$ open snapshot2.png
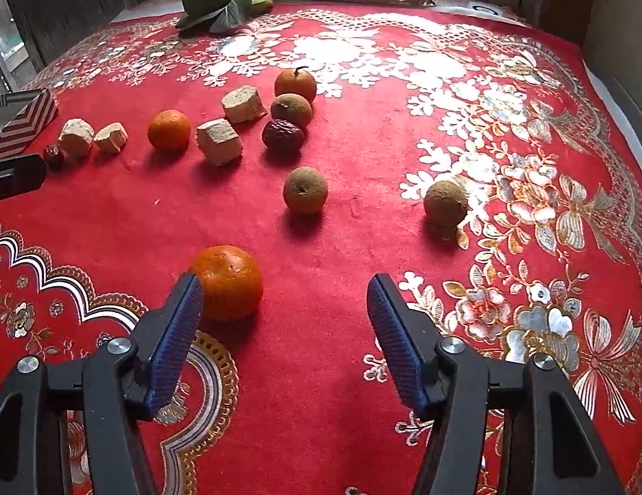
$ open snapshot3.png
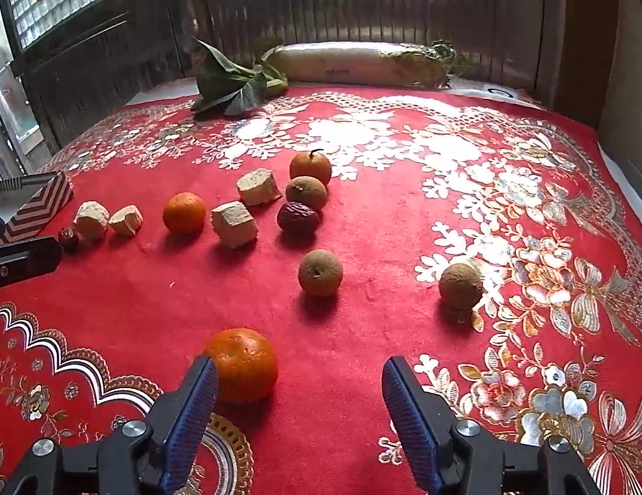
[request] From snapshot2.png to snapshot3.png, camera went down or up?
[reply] Up
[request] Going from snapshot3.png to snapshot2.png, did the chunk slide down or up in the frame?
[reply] Up
